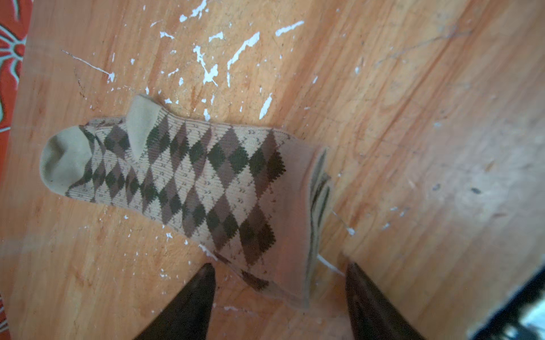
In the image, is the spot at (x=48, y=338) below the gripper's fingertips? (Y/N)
Y.
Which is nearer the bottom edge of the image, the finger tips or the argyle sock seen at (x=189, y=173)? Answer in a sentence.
The finger tips are closer to the bottom edge than the argyle sock seen at (x=189, y=173).
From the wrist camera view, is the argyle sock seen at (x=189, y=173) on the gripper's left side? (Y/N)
Y.
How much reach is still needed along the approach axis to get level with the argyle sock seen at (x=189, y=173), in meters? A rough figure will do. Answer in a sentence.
Moving straight along its axis, the tool tip reaches the level of the argyle sock seen at (x=189, y=173) after 0.06 meters.
